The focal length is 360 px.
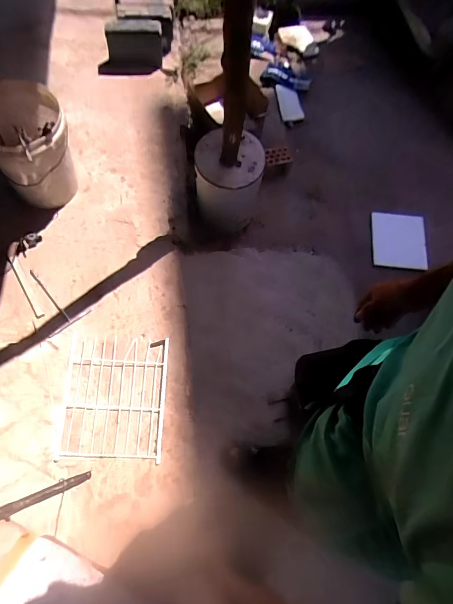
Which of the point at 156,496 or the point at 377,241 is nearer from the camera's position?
the point at 156,496

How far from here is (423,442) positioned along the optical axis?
0.809ft

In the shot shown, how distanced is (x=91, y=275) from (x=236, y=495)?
1.038m

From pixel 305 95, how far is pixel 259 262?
1223mm

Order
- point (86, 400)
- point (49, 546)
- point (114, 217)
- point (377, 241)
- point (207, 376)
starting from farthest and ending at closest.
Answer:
point (377, 241), point (114, 217), point (207, 376), point (86, 400), point (49, 546)

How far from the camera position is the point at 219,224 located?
1.724m

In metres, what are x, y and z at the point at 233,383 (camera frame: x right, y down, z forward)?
(0.027, 0.333, 1.446)

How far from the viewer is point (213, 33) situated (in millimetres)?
2354

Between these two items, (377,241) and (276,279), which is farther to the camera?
(377,241)

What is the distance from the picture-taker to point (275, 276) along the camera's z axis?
1.745m

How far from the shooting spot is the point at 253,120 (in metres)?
1.924

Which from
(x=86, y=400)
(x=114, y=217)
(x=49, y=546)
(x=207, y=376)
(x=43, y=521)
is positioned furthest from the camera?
(x=114, y=217)

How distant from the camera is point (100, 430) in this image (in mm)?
1262

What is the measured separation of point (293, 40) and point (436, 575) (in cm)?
284.6

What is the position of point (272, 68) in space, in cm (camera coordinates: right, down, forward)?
(26.8, -137.3, 231.1)

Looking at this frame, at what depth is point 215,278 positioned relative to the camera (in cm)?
160.3

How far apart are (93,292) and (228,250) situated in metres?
0.620

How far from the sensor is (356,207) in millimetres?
2065

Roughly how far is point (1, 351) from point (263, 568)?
4.085 ft

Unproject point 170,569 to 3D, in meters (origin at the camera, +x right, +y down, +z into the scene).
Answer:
(-0.187, 0.891, 1.121)

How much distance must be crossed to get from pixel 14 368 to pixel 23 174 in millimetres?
734

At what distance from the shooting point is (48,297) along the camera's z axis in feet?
4.655
